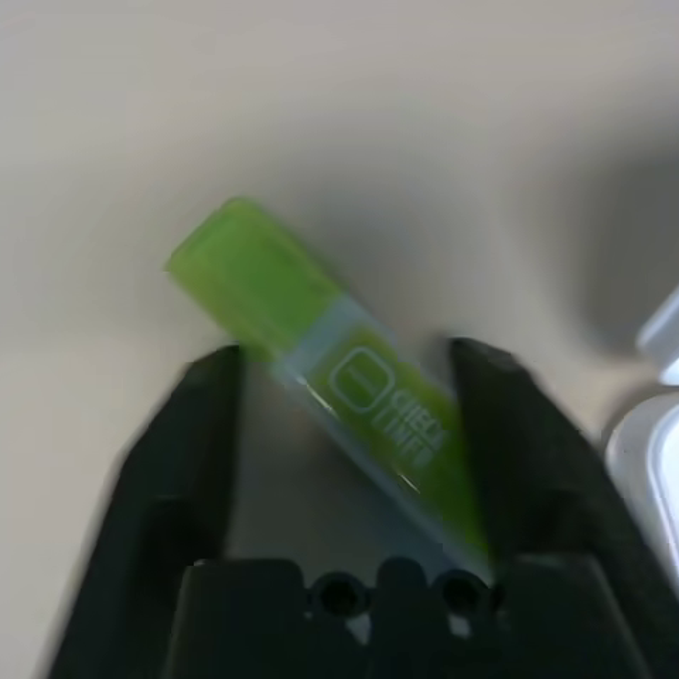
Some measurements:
What's the span of the translucent bar at (x=328, y=386) along its longest direction?
[a] 8.4 centimeters
[b] 4.3 centimeters
[a]

Width across the translucent bar at (x=328, y=386), please.
[a] 2.2 centimeters
[b] 3.2 centimeters
[a]

Let me know the depth of the translucent bar at (x=328, y=386).
[a] 11.9 centimeters
[b] 6.7 centimeters
[a]

